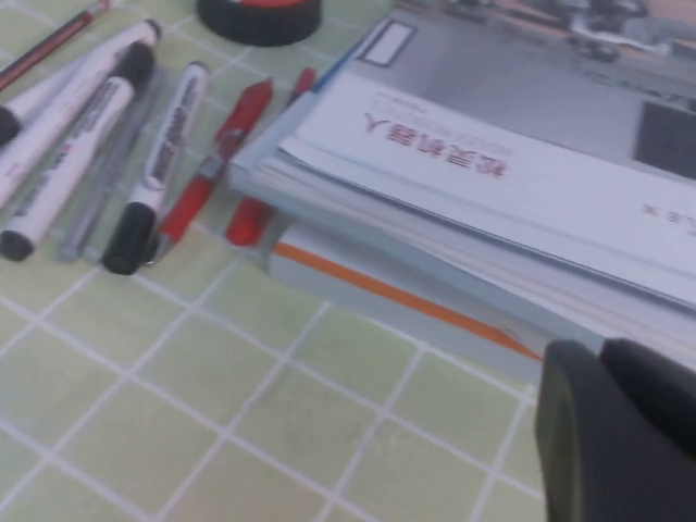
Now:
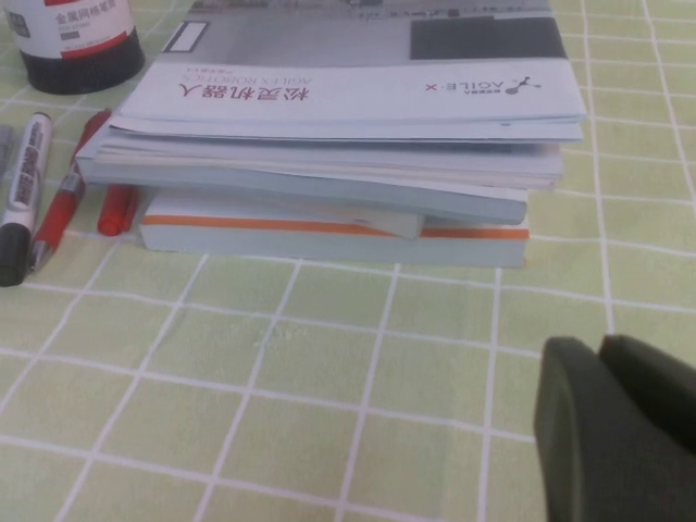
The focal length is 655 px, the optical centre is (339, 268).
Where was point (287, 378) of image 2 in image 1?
[378, 502]
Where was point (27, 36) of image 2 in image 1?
out of view
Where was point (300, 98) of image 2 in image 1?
[495, 174]
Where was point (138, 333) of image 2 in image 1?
[236, 381]
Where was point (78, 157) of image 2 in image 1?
[233, 161]
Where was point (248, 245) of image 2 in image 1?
[376, 311]
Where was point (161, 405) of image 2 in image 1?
[238, 484]
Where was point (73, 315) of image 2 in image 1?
[175, 333]
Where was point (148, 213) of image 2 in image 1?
[282, 240]
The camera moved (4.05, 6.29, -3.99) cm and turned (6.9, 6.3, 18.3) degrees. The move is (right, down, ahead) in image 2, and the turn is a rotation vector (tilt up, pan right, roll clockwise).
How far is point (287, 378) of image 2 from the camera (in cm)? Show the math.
Same point in image 1: (378, 502)
Lens distortion: small
Without the rotation = (378, 502) rotated by (-6.9, -6.3, -18.3) degrees = (395, 578)
Shift in y = 578 − 378 = 200 px
Pixels from centre = 578 − 268 = 310 px
Depth = (focal length × move down − pixels from centre × move ahead) ÷ shift = (655 × 6.29 − 310 × (-3.99)) ÷ 200 = (4119.95 − (-1236.9)) ÷ 200 = 5356.85 ÷ 200 = 26.8 cm
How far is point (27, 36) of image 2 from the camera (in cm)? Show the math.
Same point in image 1: out of view, so can't triangulate
Depth ≈ 43.4 cm
